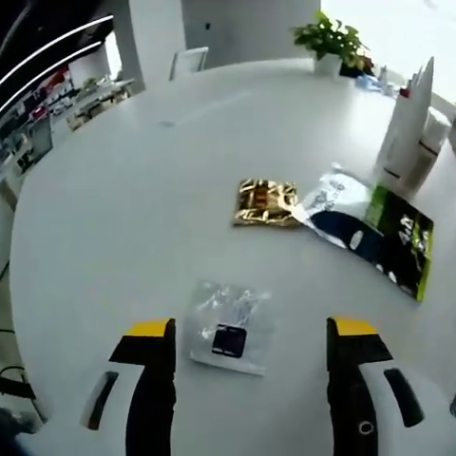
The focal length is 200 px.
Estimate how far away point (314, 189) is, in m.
0.21
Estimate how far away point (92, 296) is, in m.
0.15
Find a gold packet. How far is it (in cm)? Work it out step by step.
Position in the image: (265, 203)
Endpoints: (238, 202), (296, 203)
Size in the image = √((296 − 238)² + (203 − 202)²) = 58 px
Actual size ≈ 5.9 cm
Depth = focal length × actual size / size in the image = 200 × 5.9 / 58 = 20.3 cm
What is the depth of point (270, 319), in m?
0.14
